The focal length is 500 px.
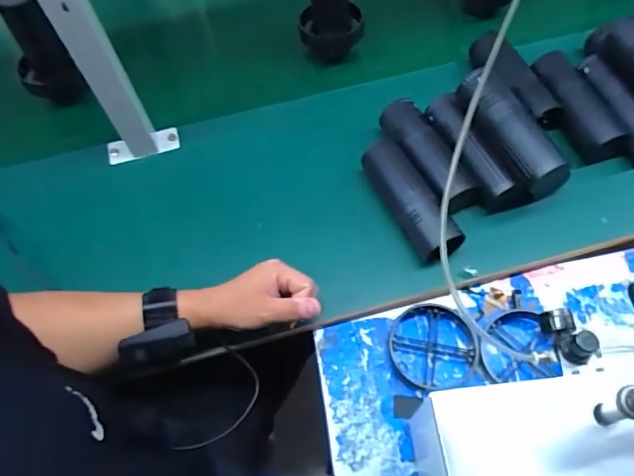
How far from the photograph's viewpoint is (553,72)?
0.702 metres

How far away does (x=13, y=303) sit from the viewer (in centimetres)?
47.6

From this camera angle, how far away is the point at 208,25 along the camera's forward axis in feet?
3.218

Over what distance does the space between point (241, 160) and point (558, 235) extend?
17.41 inches

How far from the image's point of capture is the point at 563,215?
0.635 m

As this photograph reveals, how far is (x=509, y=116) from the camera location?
0.603 metres

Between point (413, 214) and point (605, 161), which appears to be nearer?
point (413, 214)

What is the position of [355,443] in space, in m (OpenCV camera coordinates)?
(0.041, 0.221, 0.538)

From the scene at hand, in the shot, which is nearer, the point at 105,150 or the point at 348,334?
the point at 348,334

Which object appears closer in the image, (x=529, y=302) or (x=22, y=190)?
(x=529, y=302)

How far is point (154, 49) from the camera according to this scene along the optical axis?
3.394ft

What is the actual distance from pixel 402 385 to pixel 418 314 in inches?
3.39

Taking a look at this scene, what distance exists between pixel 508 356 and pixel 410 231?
181 millimetres

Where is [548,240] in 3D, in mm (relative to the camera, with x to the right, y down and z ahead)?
(288, 4, 619)

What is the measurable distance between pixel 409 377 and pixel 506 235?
8.66 inches

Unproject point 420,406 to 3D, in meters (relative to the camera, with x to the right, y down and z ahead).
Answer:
(0.113, 0.185, 0.547)

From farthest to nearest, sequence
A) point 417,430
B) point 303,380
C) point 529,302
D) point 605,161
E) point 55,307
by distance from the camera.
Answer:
point 303,380, point 605,161, point 529,302, point 417,430, point 55,307

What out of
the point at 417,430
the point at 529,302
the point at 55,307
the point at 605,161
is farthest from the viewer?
the point at 605,161

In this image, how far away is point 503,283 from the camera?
0.622 meters

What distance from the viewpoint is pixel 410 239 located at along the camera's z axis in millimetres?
618

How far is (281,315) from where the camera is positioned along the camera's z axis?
509 millimetres

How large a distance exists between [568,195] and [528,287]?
0.138 metres

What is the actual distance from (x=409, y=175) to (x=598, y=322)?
28.3 cm
